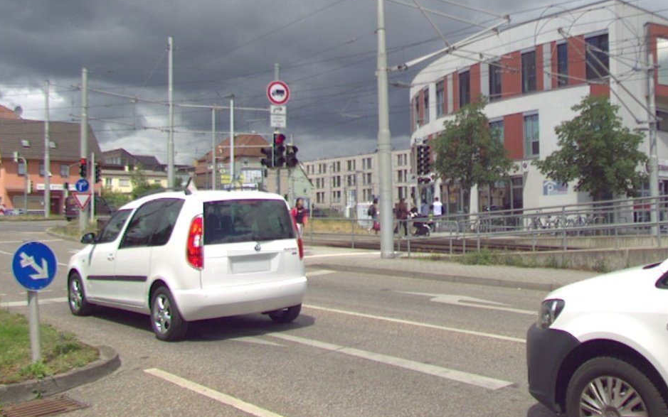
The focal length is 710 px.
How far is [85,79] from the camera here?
106 ft

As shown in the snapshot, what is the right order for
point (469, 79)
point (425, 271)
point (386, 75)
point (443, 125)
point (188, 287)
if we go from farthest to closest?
1. point (443, 125)
2. point (469, 79)
3. point (386, 75)
4. point (425, 271)
5. point (188, 287)

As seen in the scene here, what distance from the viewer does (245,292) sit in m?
7.75

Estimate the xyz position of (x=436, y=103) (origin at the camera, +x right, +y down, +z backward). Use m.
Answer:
(8.02, -7.94, -54.50)

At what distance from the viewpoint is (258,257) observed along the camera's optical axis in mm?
7850

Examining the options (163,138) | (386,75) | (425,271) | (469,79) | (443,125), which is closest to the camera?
(425,271)

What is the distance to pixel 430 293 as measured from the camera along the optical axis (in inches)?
466

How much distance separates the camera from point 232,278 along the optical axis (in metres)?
7.73

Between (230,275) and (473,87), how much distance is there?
43277 mm

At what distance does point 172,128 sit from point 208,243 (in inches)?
1388

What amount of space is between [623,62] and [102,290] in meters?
37.3

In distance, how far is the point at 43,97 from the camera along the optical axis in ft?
189

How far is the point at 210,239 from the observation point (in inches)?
307

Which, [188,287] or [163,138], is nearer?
[188,287]

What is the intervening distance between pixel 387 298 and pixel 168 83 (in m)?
32.9

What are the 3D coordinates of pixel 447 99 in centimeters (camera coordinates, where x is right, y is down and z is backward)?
(852, -791, -5196)

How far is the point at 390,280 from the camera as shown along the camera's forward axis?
13.4 meters

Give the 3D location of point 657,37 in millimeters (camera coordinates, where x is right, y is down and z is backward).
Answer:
(19318, -9956, -40445)

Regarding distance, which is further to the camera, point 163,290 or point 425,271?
point 425,271

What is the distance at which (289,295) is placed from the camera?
26.4 feet

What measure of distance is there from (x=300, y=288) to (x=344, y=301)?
10.7ft

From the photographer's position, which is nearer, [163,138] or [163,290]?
[163,290]

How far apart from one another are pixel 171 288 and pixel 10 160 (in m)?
78.8
